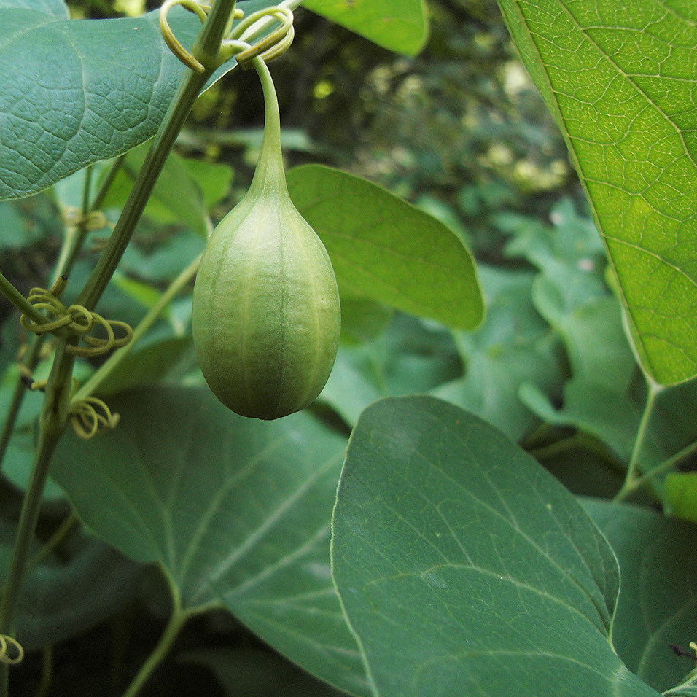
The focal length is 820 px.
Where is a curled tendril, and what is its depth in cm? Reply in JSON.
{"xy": [74, 323], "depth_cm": 10.5}
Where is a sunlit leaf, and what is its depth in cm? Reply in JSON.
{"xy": [388, 246], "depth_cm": 14.1}
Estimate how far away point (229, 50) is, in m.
0.100
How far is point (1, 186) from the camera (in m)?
0.095
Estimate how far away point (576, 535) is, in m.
0.123
